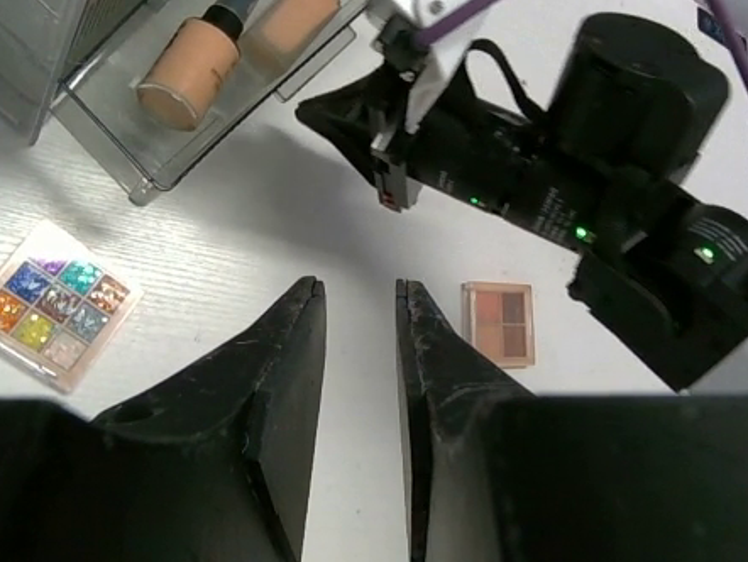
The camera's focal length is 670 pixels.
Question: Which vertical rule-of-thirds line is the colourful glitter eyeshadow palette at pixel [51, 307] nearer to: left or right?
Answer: left

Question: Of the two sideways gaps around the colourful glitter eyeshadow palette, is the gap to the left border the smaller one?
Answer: yes

